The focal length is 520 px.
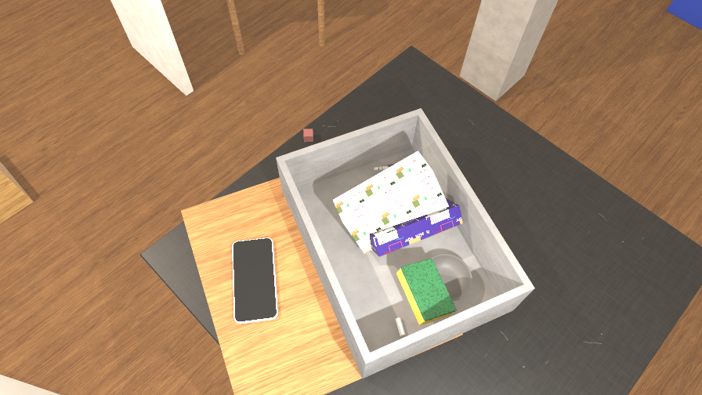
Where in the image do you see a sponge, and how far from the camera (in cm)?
[425, 291], 88.4 cm

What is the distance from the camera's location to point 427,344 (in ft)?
2.814

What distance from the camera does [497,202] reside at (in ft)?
3.445

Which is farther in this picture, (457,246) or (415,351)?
(457,246)

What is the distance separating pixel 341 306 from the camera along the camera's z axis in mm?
814

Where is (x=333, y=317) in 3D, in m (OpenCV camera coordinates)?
(-0.032, 0.215, 0.926)

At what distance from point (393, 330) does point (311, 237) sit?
0.224 metres

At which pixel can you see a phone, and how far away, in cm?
[254,280], 94.9 cm

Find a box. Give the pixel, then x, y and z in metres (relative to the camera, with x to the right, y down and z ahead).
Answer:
(390, 199), at (0.068, 0.003, 0.889)

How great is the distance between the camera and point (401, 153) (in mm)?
1100

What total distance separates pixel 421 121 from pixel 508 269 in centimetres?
32.4

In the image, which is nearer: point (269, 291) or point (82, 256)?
point (269, 291)

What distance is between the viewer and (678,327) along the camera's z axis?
182.4 centimetres

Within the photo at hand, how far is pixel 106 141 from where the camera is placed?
2.164 metres

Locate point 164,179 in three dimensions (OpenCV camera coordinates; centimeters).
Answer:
(-74.7, -7.1, 207.8)

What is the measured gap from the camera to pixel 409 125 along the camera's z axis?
3.351 ft

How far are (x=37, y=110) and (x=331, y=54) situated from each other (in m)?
1.315

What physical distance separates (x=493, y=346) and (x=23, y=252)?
1.776 m

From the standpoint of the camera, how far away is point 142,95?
2.289m

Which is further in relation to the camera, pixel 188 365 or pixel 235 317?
pixel 188 365
